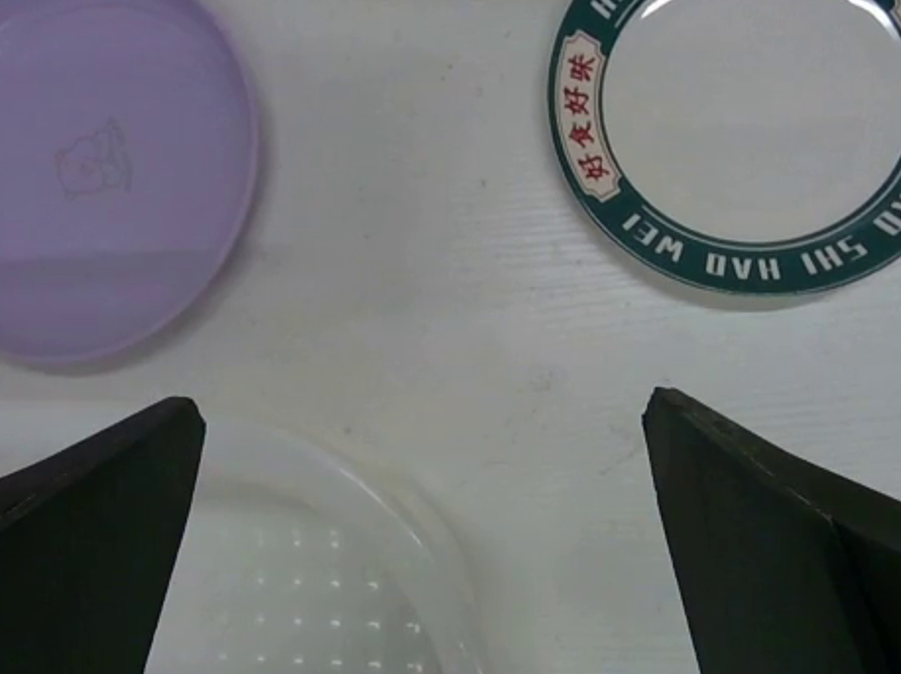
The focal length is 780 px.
Q: Someone sharing the camera's viewpoint is told to glance toward the purple plate @ (71,146). With 12 o'clock straight ahead, should they glance nearer 3 o'clock or 9 o'clock?
A: 9 o'clock.
Q: Compared with the spot now at the image centre, does the purple plate @ (71,146) slip out of the picture earlier or later when the camera turns left?
A: Later.
